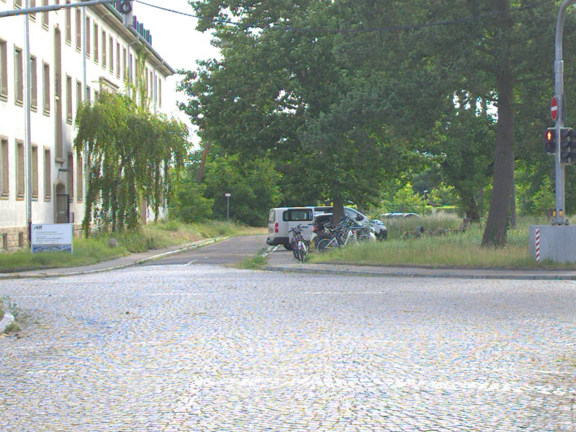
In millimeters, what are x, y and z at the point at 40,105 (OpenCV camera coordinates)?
(-9405, -4169, 59703)

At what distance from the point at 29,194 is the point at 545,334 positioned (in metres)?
39.9

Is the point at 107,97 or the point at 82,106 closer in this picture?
the point at 82,106

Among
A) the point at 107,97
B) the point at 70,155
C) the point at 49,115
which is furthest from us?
the point at 107,97

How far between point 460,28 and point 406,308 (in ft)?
64.6

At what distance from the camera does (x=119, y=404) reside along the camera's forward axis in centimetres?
1260

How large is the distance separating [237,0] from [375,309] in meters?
35.1

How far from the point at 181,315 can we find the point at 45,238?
27997 millimetres

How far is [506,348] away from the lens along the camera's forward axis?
1750 cm

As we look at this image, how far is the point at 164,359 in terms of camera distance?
1633cm

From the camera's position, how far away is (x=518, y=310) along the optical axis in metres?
24.2

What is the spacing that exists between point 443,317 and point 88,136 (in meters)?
50.7

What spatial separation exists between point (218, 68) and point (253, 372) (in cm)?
4477

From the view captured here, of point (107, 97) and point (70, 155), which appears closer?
point (70, 155)

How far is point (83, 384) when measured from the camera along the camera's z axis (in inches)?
564

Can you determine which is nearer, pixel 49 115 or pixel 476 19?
pixel 476 19

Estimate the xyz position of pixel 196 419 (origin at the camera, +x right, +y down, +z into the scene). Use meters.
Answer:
(-0.67, 1.49, 11.55)

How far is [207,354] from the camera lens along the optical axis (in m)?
16.8

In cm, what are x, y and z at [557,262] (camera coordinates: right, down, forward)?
(660, 113, 3835)

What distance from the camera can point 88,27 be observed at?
71875 mm

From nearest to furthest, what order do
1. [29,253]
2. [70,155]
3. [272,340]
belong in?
[272,340]
[29,253]
[70,155]

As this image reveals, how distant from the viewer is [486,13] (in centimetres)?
4398

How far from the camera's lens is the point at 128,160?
236ft
